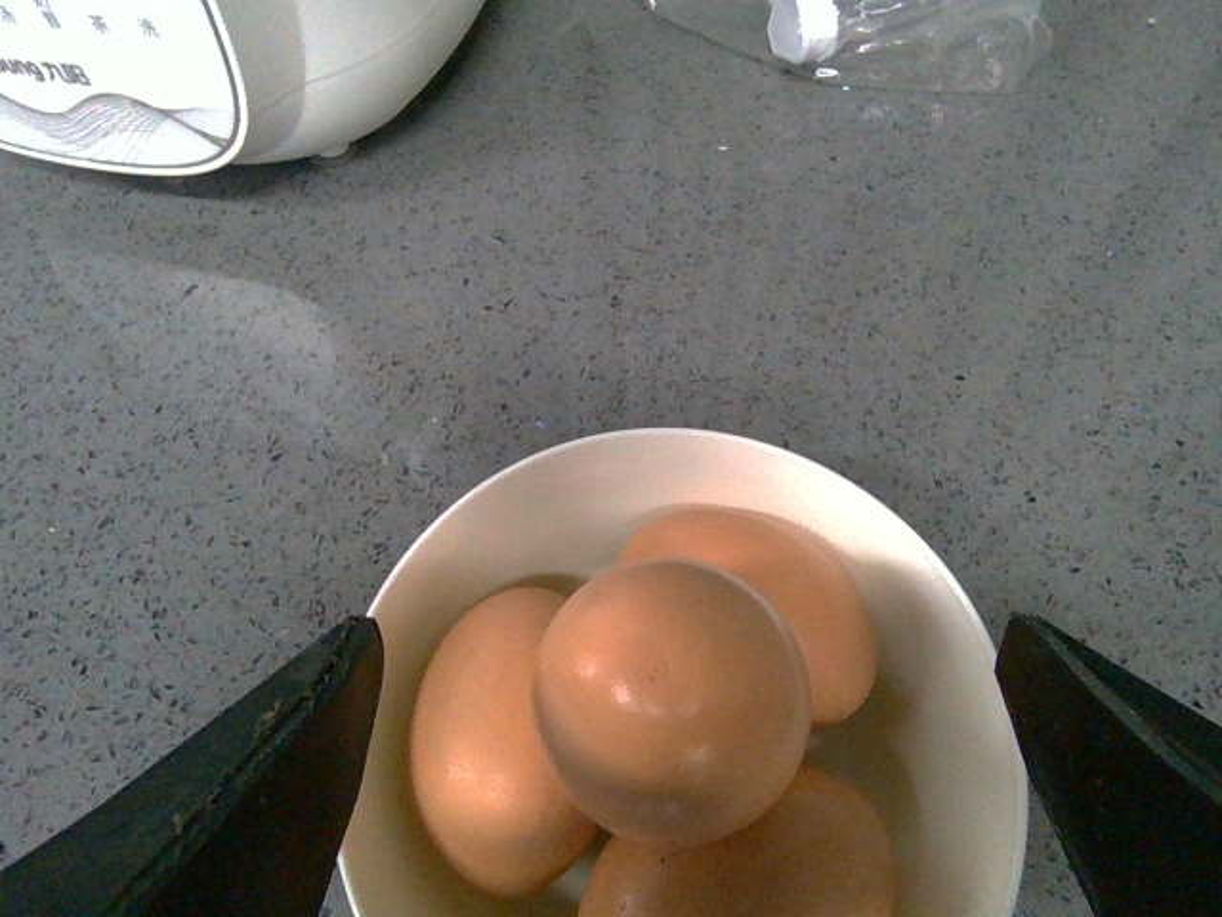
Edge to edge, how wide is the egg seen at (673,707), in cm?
4 centimetres wide.
